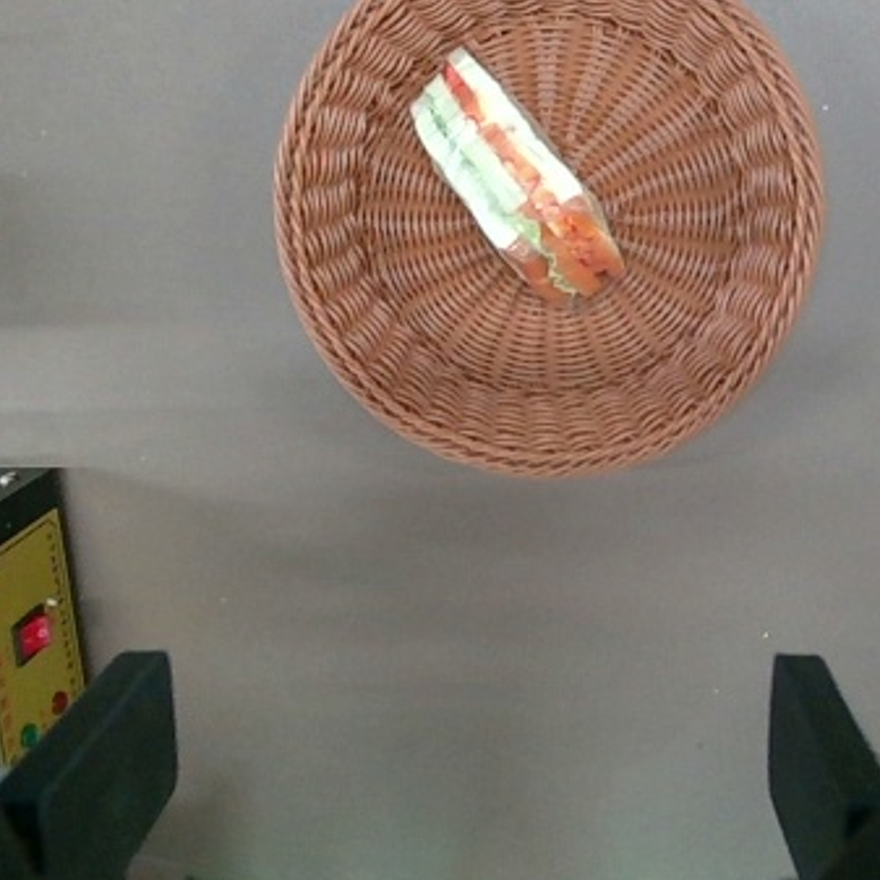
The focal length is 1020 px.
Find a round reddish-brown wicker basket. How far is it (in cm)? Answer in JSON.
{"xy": [729, 332], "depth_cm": 57.5}
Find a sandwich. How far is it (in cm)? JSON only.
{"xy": [515, 176], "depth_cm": 47.9}
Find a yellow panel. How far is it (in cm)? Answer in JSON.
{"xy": [27, 607], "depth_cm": 58.7}
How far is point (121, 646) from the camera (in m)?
0.66
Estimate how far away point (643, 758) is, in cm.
66.4
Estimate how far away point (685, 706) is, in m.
0.66
